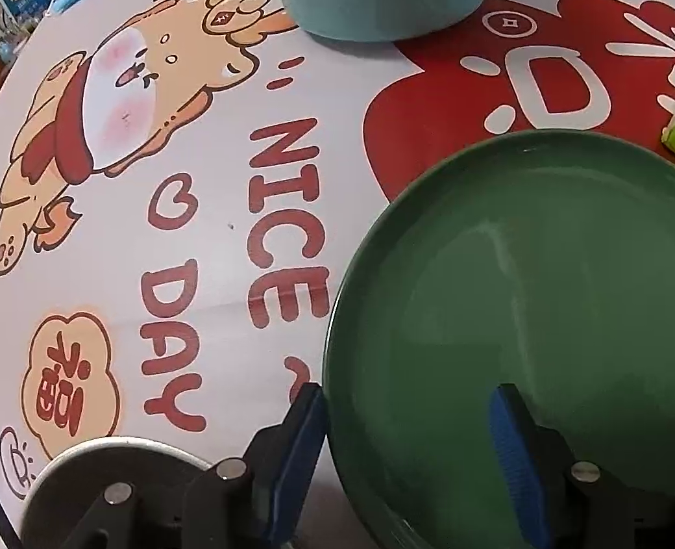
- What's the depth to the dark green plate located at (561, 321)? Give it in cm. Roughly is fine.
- 12 cm
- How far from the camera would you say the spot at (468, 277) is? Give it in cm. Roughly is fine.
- 13 cm
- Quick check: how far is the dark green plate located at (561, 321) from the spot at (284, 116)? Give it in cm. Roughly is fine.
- 15 cm
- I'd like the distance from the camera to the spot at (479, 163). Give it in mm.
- 126 mm
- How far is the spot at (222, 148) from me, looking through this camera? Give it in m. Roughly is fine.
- 0.18 m
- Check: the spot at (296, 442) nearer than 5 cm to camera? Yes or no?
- no
